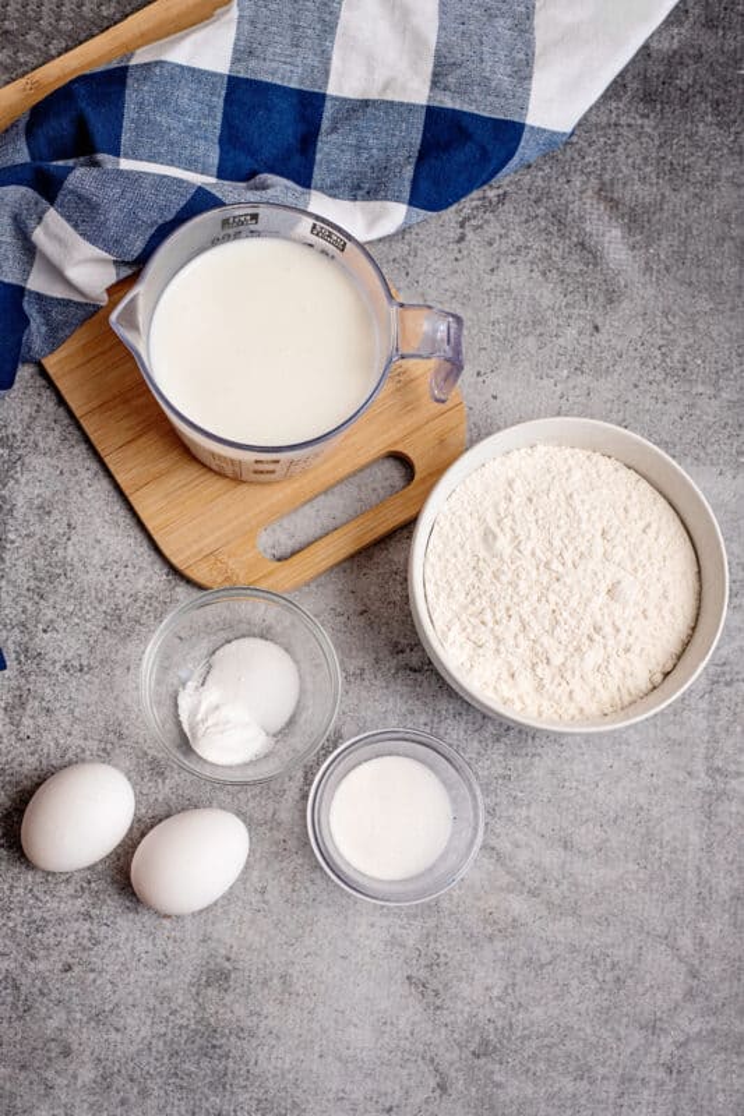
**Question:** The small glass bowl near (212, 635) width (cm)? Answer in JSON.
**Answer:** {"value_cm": 9.6}

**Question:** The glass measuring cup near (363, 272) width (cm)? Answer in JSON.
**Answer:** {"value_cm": 12.1}

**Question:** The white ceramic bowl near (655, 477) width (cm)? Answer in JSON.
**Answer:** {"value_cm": 15.0}

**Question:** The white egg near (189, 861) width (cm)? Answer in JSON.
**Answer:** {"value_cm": 4.3}

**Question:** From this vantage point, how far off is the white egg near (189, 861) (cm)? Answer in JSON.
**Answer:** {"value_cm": 73.4}

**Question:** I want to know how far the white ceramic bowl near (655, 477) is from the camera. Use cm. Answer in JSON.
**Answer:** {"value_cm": 77.6}

